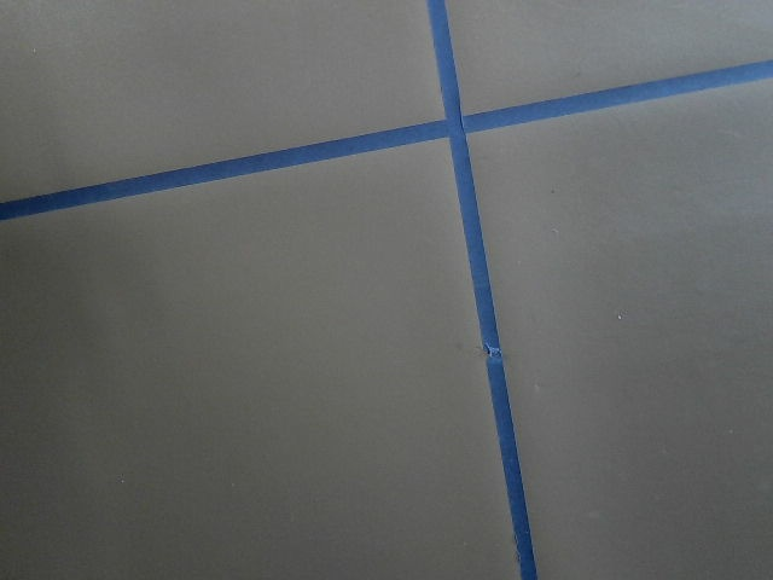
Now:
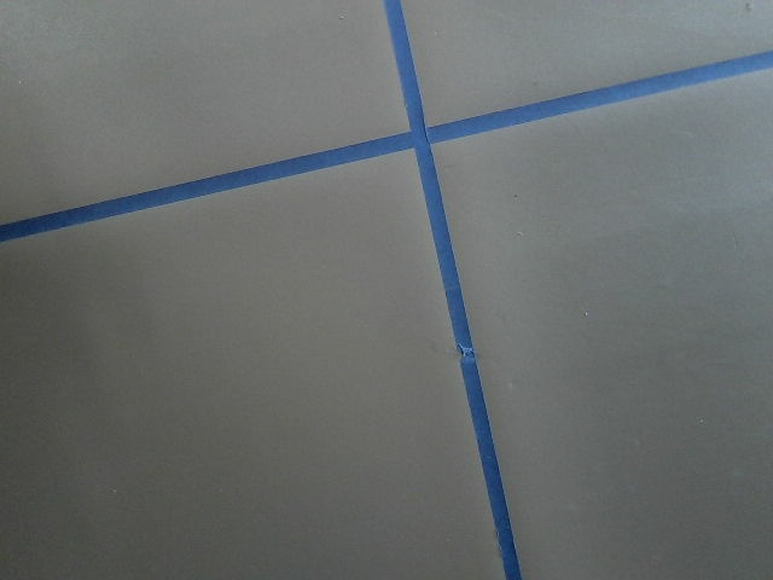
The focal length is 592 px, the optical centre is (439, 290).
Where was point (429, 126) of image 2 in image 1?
[465, 114]
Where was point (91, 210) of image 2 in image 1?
[105, 189]
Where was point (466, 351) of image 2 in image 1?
[493, 351]
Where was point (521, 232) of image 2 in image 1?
[556, 230]
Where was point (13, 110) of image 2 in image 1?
[26, 79]
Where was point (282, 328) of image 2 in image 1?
[302, 319]
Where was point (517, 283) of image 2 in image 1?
[549, 282]
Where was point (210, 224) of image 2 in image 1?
[231, 208]
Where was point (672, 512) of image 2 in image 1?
[696, 523]
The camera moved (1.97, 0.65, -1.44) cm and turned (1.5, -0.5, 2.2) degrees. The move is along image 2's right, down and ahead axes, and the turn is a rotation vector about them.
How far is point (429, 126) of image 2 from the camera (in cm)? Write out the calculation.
In image 1: (465, 114)
Lens distortion: small
Without the rotation = (465, 114) rotated by (-1.5, 0.5, -2.2) degrees = (464, 130)
Shift in x = 464 - 429 = 35 px
Pixels from centre = 464 - 439 = 25 px
Depth = (focal length · move right - pixels from centre · move ahead) / shift = (592 · 1.97 - 25 · (-1.44)) / 35 = (1166.24 - (-36)) / 35 = 1202.24 / 35 = 34.3 cm
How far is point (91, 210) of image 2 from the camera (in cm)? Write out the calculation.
In image 1: (105, 189)
Lens distortion: small
Without the rotation = (105, 189) rotated by (-1.5, 0.5, -2.2) degrees = (110, 218)
Shift in x = 110 - 91 = 19 px
Pixels from centre = 110 - 439 = -329 px
Depth = (focal length · move right - pixels from centre · move ahead) / shift = (592 · 1.97 - (-329) · (-1.44)) / 19 = (1166.24 - 473.76) / 19 = 692.48 / 19 = 36.4 cm
